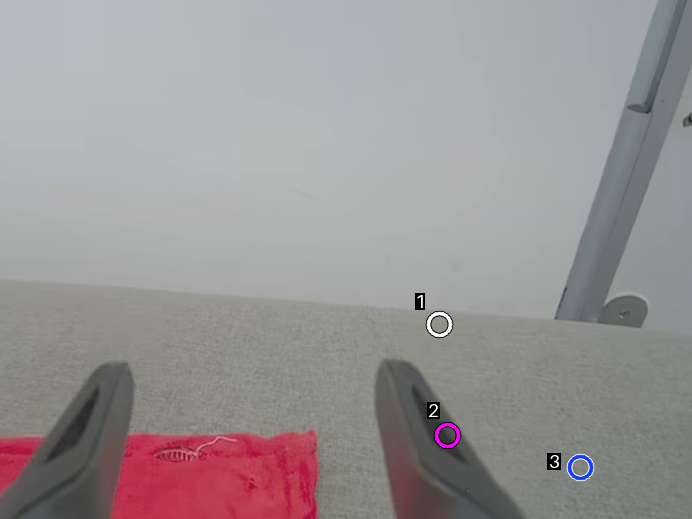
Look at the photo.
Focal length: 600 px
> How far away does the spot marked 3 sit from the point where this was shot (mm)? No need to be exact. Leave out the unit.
316
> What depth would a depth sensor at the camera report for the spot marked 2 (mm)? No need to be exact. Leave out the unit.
87
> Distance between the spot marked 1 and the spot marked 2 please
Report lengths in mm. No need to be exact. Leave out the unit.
323
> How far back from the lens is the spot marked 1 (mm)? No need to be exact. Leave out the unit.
407
